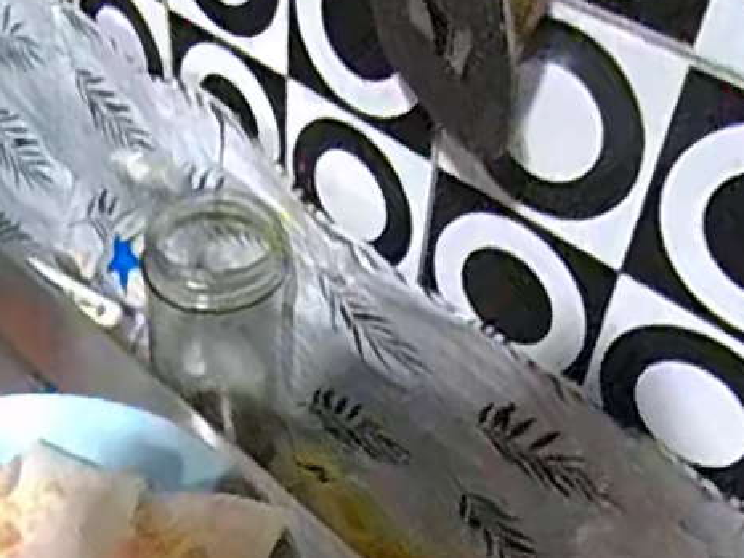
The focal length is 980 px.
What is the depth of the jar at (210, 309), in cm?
60.6
